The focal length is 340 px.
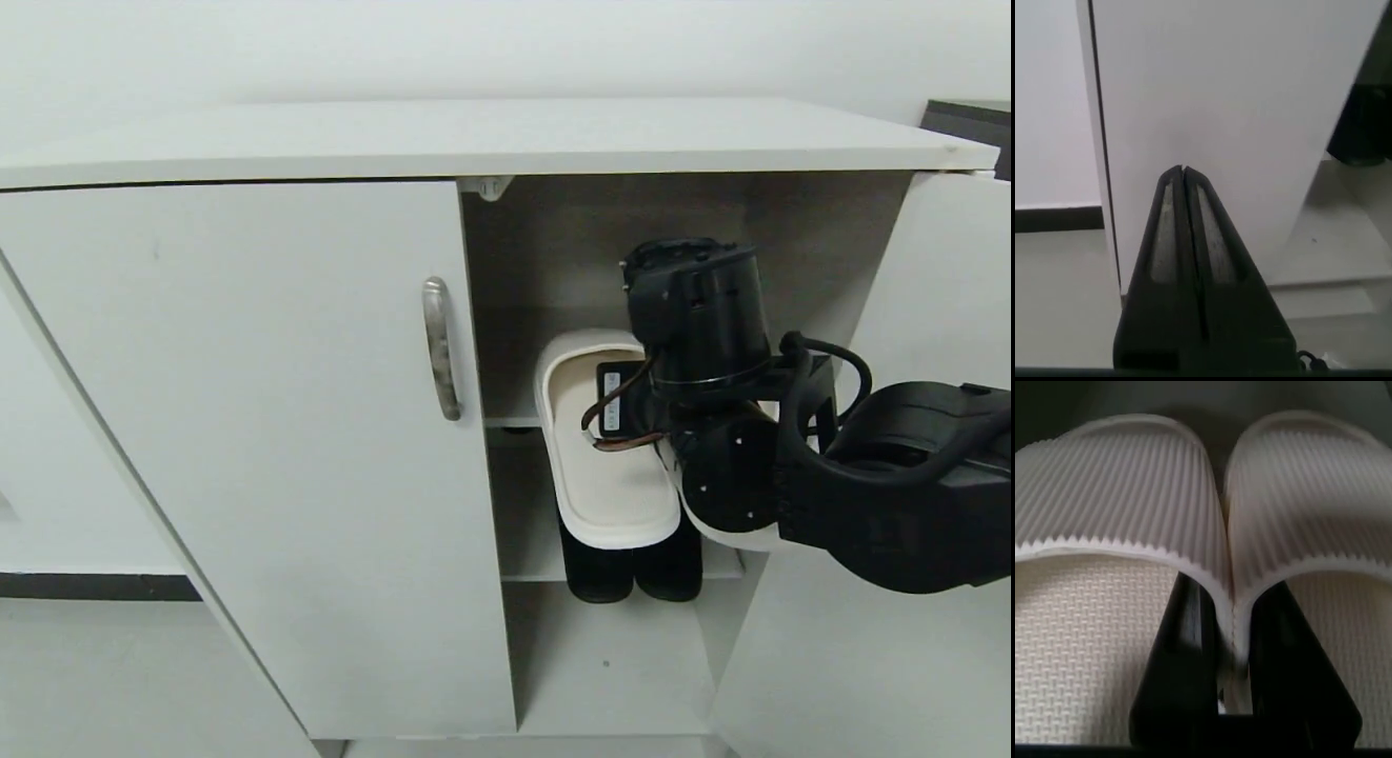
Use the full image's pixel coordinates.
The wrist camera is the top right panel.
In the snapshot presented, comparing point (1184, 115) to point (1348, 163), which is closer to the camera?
point (1184, 115)

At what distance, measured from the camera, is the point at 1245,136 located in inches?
14.46

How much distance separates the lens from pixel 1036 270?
2.367ft

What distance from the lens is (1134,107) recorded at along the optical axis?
31.2 centimetres

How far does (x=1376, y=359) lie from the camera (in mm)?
699

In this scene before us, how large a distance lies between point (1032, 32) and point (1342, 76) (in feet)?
1.51

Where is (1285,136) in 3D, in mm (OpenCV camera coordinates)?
(86, -55, 380)

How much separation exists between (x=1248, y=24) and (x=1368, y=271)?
526 mm

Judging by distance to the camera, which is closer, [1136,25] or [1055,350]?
[1136,25]

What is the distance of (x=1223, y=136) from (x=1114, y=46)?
0.14 metres

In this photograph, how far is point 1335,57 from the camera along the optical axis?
0.33 metres

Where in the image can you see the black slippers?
(1376, 124)

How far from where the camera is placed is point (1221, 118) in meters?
0.34

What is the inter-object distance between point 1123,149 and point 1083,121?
13.46 inches

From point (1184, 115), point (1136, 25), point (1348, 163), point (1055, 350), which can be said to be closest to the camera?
point (1136, 25)

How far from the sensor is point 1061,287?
2.306 feet

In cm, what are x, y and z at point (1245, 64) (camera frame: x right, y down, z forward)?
(3.7, -11.0, 31.3)

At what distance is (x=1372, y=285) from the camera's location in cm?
74.0
